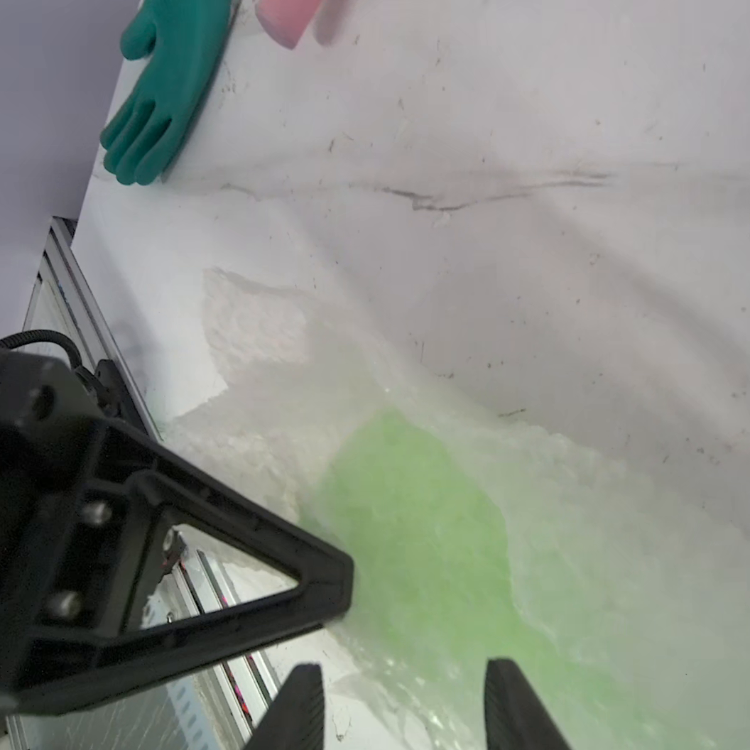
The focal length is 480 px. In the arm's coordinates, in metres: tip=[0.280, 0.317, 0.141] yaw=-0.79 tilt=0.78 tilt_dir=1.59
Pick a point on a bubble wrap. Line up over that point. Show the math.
Bubble wrap: at (609, 531)
Where the gripper would land: (576, 564)
Error right in the image ≈ 0.013 m
Error up in the image ≈ 0.014 m
Image right, in the arm's axes = (cos(yaw), sin(yaw)) = (cos(-0.79), sin(-0.79)) = (0.704, -0.710)
Image up, in the arm's axes = (-sin(yaw), cos(yaw)) = (0.710, 0.704)
Move = error right · image right + error up · image up = 0.013 · (0.704, -0.710) + 0.014 · (0.710, 0.704) = (0.019, 0.001) m
Goal = tip + move = (0.280, 0.317) + (0.019, 0.001) = (0.299, 0.318) m
Distance to move = √(0.019² + 0.001²) = 0.019 m
Lined up before the move (within 0.02 m)? 0.019 < 0.02, so yes
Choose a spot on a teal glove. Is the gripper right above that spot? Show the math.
Teal glove: at (159, 96)
Where the gripper would land: (576, 564)
Error right in the image ≈ -0.296 m
Error up in the image ≈ 0.288 m
Image right, in the arm's axes = (cos(yaw), sin(yaw)) = (cos(-0.79), sin(-0.79)) = (0.704, -0.710)
Image up, in the arm's axes = (-sin(yaw), cos(yaw)) = (0.710, 0.704)
Move = error right · image right + error up · image up = -0.296 · (0.704, -0.710) + 0.288 · (0.710, 0.704) = (-0.004, 0.413) m
Goal = tip + move = (0.280, 0.317) + (-0.004, 0.413) = (0.276, 0.730) m
Distance to move = √((-0.004)² + 0.413²) = 0.413 m
Lined up (within 0.02 m)? 0.413 ≥ 0.02, so no
